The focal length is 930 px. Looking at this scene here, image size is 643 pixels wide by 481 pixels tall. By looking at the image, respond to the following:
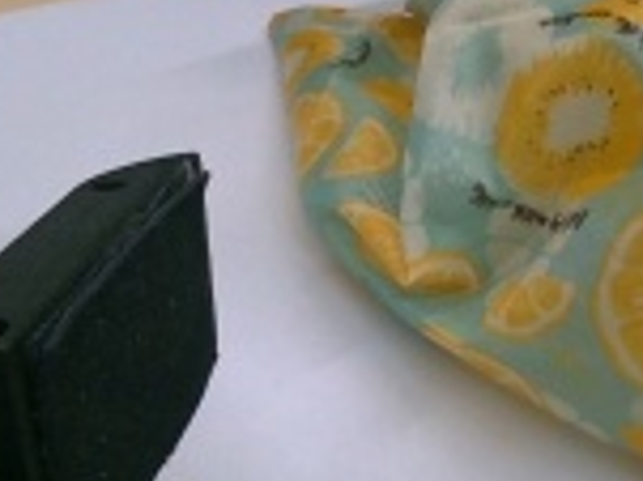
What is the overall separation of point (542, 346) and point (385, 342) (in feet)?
0.238

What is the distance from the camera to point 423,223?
9.92 inches

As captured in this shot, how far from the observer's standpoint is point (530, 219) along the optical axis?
0.237 meters

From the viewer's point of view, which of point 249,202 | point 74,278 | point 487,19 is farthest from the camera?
point 249,202

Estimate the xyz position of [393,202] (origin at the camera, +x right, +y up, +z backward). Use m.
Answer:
(0.022, 0.011, -0.272)

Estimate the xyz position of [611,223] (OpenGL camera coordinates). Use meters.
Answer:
(0.072, 0.004, -0.221)

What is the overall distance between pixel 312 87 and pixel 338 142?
4.5cm

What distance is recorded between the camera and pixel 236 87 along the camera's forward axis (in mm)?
398

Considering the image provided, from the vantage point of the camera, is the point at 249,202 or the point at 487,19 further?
the point at 249,202

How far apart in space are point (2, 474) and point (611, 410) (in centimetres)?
18.1

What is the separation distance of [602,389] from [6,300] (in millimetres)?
178

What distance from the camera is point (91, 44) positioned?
415 millimetres

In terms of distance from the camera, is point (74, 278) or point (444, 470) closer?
point (74, 278)

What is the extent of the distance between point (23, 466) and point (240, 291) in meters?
0.234

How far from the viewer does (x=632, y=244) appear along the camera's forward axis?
0.714 feet

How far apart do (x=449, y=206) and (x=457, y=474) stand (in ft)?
0.250

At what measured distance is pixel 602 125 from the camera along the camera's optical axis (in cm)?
22.3

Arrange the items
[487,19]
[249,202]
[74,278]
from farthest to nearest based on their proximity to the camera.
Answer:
[249,202] > [487,19] > [74,278]

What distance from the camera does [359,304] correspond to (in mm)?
308

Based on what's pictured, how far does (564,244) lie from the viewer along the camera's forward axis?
0.750ft

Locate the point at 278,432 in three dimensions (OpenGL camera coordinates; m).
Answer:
(-0.011, -0.054, -0.269)

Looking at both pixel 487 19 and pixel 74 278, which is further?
pixel 487 19

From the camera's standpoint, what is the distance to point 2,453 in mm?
75
